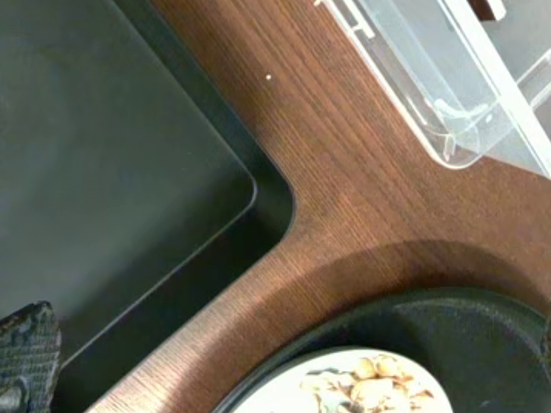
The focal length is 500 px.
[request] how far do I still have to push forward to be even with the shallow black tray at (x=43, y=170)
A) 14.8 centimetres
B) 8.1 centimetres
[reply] A
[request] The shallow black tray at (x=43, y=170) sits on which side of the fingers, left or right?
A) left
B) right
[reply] A
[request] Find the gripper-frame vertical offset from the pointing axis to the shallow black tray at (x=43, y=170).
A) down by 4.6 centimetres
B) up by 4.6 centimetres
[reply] A
